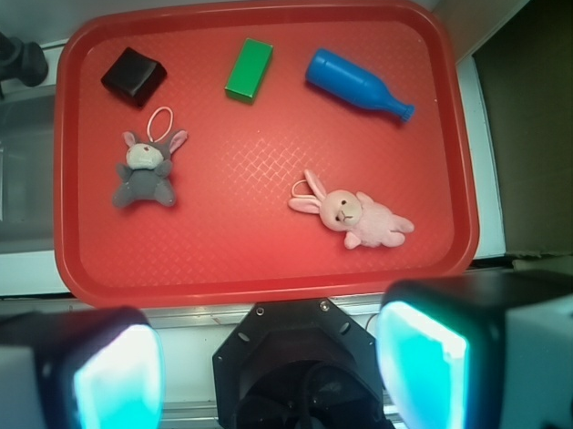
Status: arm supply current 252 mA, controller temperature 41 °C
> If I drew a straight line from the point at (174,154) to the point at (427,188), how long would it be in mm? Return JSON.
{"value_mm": 265}
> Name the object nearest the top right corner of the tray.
a blue bottle
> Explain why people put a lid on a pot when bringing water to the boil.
A lid traps heat and steam, so the water boils sooner and less energy is used.
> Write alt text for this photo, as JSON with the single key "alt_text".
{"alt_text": "Two small plush toys, two blocks and a bottle spread out on a red tray, seen from above between the dark fingers of a gripper."}
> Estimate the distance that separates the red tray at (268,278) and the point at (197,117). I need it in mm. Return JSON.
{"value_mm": 181}
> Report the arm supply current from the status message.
252 mA
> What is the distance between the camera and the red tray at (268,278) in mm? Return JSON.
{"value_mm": 295}
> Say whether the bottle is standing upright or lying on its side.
lying on its side
